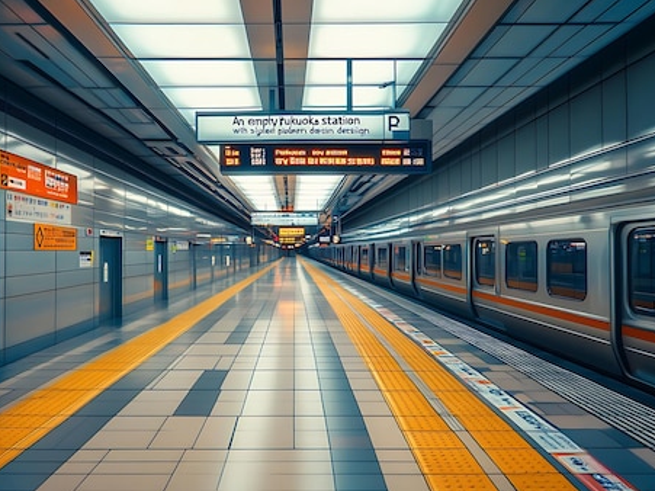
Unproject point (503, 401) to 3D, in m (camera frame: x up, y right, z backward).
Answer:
(-1.58, 1.76, -4.11)

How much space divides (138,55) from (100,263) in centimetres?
459

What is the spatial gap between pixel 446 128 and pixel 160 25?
5.38m

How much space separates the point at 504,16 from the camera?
403 cm

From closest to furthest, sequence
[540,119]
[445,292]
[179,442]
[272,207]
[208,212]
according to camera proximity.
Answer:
[179,442]
[540,119]
[445,292]
[208,212]
[272,207]

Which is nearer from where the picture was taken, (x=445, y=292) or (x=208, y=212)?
(x=445, y=292)

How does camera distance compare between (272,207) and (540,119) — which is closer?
(540,119)

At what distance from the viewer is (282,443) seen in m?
3.18

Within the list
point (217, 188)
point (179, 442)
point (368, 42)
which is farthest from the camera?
point (217, 188)

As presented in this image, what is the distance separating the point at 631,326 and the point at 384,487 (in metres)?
3.45

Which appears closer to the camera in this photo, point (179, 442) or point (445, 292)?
point (179, 442)

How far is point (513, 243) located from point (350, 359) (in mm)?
3392

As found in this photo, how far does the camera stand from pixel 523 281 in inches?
252

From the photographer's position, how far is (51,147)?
5.84 m

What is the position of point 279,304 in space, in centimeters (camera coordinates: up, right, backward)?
(-166, -140, -1086)

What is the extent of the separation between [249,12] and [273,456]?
4.05 metres

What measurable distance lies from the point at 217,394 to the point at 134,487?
1.63 meters

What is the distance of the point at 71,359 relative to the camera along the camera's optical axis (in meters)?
5.23

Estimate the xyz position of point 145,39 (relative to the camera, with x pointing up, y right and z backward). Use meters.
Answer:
(2.39, -2.12, -4.34)

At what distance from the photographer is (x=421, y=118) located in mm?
6867

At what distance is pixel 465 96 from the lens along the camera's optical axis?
608 cm

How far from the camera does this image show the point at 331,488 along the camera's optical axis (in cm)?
265

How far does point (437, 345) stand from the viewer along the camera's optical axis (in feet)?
20.8
